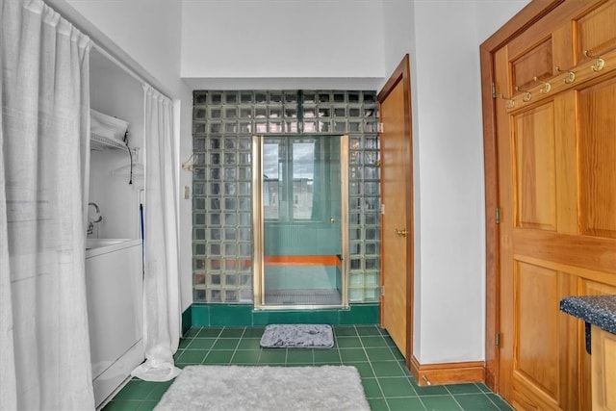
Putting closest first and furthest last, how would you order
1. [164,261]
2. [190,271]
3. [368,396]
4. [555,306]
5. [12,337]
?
[12,337] → [555,306] → [368,396] → [164,261] → [190,271]

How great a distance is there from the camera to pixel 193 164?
2643 millimetres

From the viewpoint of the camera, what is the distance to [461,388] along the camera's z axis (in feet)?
5.71

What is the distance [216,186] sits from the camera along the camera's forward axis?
2.69 meters

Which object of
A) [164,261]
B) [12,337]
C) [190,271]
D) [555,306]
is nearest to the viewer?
[12,337]

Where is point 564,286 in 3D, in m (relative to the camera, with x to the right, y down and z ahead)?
(1.11, 0.35, 1.26)

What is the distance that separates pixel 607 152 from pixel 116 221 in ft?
9.60

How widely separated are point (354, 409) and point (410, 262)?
91 centimetres

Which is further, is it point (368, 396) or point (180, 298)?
point (180, 298)

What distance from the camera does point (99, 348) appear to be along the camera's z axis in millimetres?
1607

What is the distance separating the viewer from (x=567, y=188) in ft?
4.06

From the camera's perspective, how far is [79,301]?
1.31 metres

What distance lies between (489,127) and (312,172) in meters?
1.56

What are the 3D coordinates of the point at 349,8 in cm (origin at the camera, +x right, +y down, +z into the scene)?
(36, -169, 248)

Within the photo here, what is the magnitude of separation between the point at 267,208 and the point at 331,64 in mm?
1398

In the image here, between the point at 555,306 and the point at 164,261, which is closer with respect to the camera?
the point at 555,306

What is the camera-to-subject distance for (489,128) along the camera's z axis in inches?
66.7

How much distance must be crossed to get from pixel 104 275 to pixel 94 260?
0.13 meters

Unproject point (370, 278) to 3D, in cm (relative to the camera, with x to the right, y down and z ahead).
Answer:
(58, 68, 269)

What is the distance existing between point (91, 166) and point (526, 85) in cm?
292

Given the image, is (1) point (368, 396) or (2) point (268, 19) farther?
(2) point (268, 19)

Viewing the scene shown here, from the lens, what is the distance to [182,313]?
8.05ft

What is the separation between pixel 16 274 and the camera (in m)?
1.12
